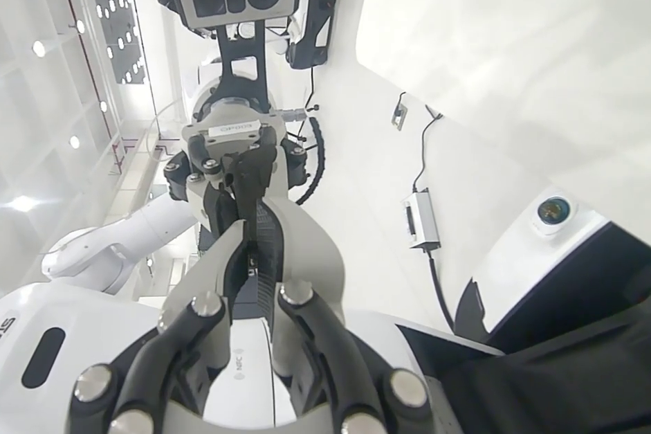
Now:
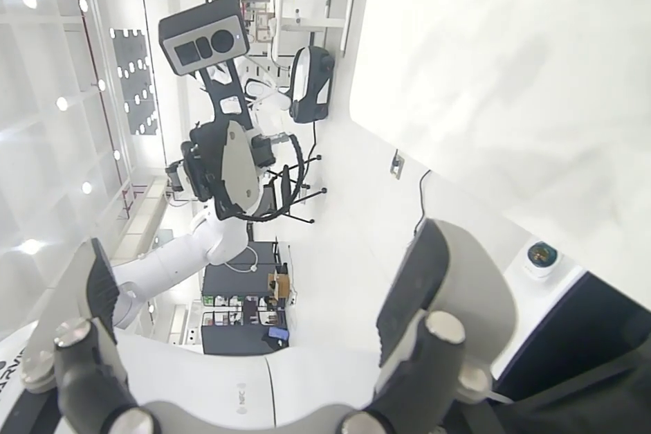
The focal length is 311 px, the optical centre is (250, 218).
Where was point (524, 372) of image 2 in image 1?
[519, 326]
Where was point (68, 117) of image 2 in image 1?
[47, 64]
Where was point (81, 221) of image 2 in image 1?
[73, 178]
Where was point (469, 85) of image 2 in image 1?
[509, 12]
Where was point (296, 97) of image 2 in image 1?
[293, 39]
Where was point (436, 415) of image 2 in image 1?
on the gripper
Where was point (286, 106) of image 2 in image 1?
[282, 49]
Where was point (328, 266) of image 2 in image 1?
[324, 220]
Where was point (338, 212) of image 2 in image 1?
[336, 166]
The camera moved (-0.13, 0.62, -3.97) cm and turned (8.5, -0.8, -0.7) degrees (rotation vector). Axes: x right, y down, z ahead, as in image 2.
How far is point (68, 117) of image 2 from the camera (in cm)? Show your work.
Same point in image 1: (47, 64)
Lens distortion: small
With the camera's turn undone = (47, 64) rotated by (-8.5, 0.8, 0.7) degrees = (66, 117)
Parallax in x = 66 - 68 = -2 px, too small to triangulate
Estimated depth ≈ 597.0 cm
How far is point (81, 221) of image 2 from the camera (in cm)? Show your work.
Same point in image 1: (73, 178)
Lens distortion: small
With the camera's turn undone = (73, 178) rotated by (-8.5, 0.8, 0.7) degrees = (80, 222)
Parallax in x = 80 - 81 = -1 px, too small to triangulate
Estimated depth ≈ 613.9 cm
